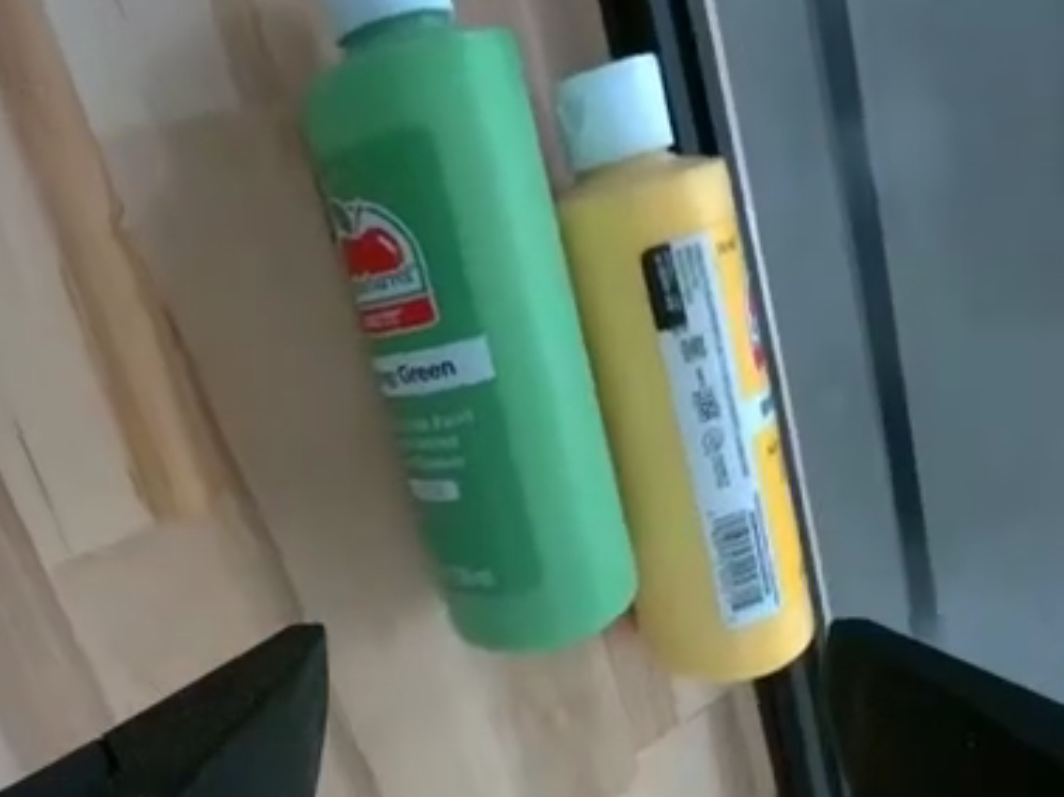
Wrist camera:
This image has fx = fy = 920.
Question: Before the grasp: does the white cap @ (609, 99) fit within a 4 centimetres grip aperture?
Answer: yes

Question: Please estimate how far the white cap @ (609, 99) lies from the yellow paint bottle @ (676, 347). Use centimeters. Roughly is fine.
Answer: 6 centimetres

